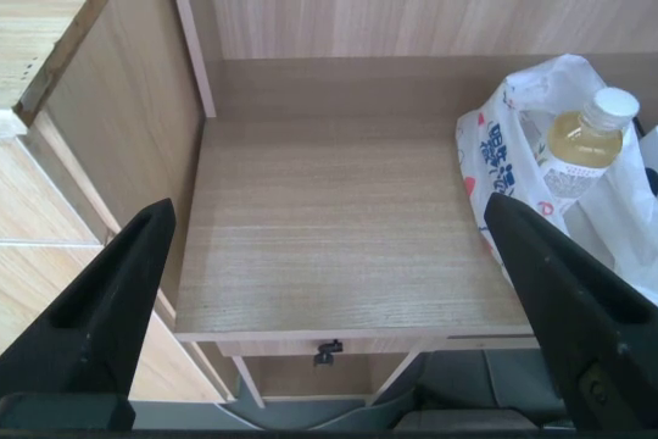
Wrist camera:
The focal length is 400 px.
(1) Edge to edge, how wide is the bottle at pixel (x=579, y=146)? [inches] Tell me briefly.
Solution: To fit around the bottle at pixel (x=579, y=146), the fingers should spread 2.6 in.
